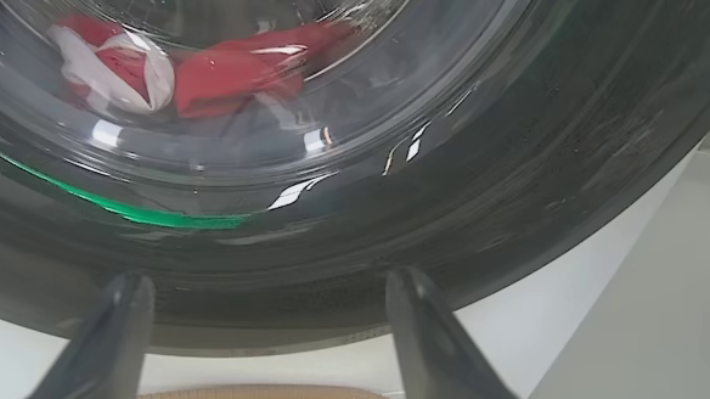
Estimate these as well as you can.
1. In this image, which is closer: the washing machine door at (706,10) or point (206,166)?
the washing machine door at (706,10)
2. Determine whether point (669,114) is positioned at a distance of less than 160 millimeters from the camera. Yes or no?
no
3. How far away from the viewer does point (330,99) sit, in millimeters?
around 364 millimeters
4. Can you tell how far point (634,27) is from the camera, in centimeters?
around 28.4 centimeters
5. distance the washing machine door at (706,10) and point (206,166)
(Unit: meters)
around 0.250 meters
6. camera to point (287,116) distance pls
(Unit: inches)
around 14.4 inches
